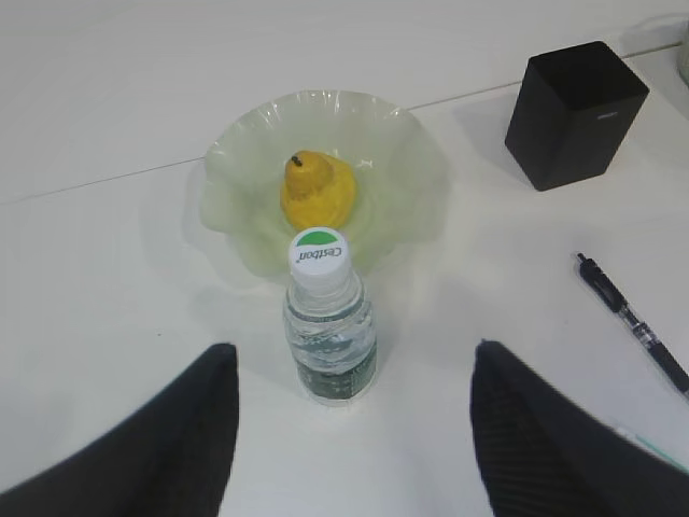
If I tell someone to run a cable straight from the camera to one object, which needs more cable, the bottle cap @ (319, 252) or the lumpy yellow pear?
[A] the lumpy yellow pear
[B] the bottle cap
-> A
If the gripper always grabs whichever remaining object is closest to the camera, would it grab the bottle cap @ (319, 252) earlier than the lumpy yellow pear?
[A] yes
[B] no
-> A
